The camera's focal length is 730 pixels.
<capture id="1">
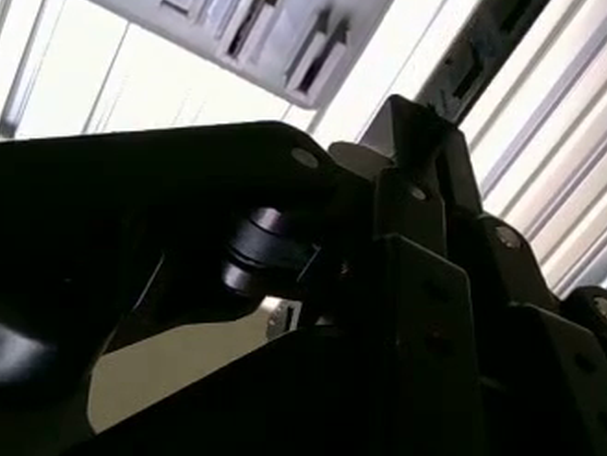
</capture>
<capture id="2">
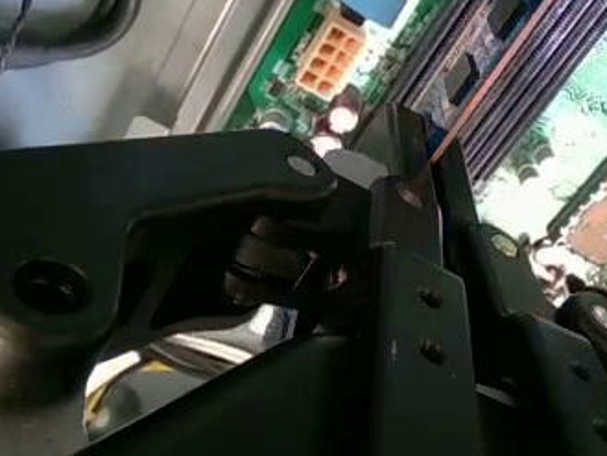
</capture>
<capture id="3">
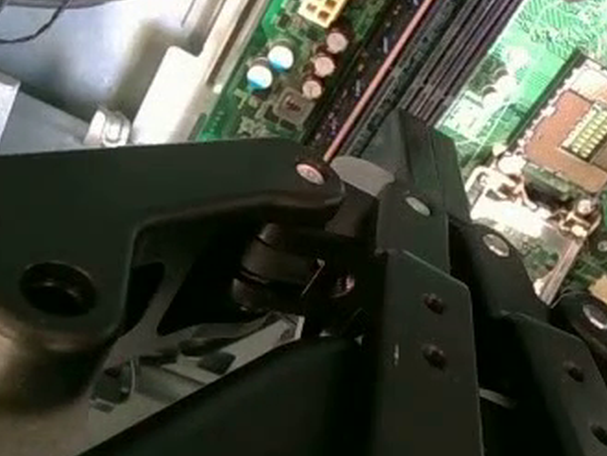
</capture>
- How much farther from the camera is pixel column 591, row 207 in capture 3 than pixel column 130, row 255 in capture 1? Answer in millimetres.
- 177 mm.
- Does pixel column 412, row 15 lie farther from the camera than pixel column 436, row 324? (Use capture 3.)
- Yes.
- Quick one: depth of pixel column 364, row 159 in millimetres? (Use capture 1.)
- 126 mm.
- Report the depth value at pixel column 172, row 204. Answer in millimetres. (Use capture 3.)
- 90 mm.
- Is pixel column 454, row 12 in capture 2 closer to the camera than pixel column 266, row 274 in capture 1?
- No.
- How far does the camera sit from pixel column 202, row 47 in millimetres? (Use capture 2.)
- 198 mm.
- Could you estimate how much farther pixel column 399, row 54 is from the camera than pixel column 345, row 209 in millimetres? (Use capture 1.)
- 243 mm.
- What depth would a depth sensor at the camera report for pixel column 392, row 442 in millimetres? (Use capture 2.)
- 67 mm.
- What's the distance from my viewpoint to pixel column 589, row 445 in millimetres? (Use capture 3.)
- 76 mm.
